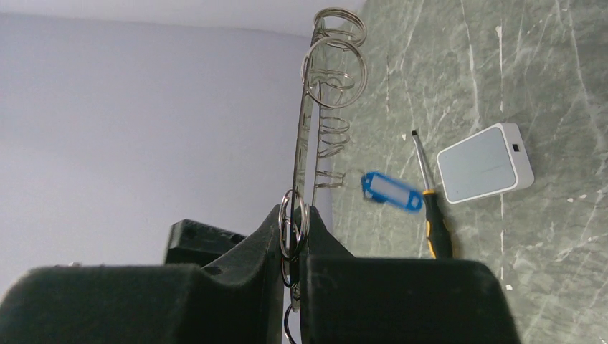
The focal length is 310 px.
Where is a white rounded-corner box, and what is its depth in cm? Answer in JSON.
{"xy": [484, 163], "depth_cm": 34.0}
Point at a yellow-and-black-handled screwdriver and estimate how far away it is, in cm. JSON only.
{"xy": [437, 233], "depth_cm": 41.7}
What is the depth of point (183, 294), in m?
0.031
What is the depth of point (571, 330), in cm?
28.6
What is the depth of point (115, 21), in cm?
68.1
